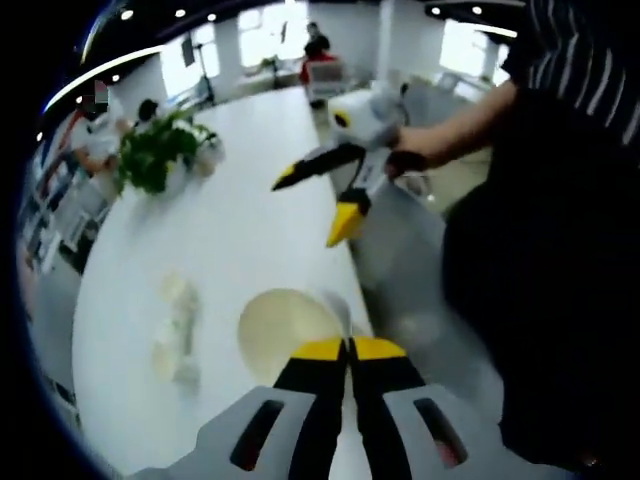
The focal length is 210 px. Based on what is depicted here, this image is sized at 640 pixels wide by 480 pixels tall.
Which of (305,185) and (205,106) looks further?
(205,106)

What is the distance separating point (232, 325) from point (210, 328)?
0.053m

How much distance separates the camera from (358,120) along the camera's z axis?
204 mm

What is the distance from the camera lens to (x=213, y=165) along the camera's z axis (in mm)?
655

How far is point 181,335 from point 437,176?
197.9 centimetres

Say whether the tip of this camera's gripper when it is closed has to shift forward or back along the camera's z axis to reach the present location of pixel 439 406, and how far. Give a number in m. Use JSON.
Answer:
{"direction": "back", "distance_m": 0.077}

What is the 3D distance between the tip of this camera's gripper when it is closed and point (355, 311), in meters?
0.254

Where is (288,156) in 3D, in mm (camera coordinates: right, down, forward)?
(-184, -309, 676)

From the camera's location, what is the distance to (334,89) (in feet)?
5.991

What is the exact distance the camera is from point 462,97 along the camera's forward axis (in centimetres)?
132.7

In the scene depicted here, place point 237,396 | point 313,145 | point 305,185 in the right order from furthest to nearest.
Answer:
1. point 313,145
2. point 305,185
3. point 237,396

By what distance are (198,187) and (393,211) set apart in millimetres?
659

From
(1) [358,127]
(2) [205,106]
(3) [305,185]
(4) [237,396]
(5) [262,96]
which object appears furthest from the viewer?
(2) [205,106]

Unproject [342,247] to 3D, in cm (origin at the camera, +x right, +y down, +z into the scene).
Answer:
(0.2, 0.4, 44.9)

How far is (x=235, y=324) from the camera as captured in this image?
35.0cm

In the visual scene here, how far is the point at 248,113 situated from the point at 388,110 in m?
1.253

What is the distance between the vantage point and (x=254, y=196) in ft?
1.820

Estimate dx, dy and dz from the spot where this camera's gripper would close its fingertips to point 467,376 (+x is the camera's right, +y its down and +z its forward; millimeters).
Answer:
(157, 110, 67)

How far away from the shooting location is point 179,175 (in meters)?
0.583

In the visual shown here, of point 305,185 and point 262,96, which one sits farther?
point 262,96

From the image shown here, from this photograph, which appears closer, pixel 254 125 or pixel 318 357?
pixel 318 357

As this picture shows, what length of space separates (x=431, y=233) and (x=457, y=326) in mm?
143

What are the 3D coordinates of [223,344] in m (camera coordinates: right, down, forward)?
(-0.222, 0.186, 0.325)

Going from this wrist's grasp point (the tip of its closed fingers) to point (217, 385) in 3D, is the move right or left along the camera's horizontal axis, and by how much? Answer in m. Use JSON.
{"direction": "left", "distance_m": 0.224}

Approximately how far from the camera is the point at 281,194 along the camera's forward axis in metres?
0.555

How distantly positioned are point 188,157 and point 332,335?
82.4cm

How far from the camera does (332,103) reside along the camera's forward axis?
20.5cm
